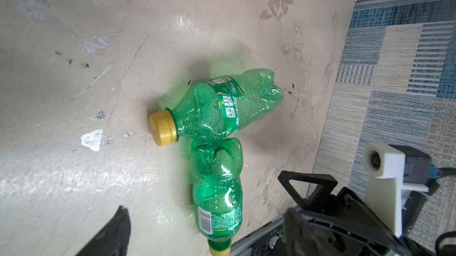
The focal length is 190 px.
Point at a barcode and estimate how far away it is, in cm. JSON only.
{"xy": [205, 215], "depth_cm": 21.6}
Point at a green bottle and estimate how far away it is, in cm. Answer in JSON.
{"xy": [224, 102], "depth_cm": 18.6}
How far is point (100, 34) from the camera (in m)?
0.15
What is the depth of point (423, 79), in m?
0.57
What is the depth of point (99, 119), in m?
0.16
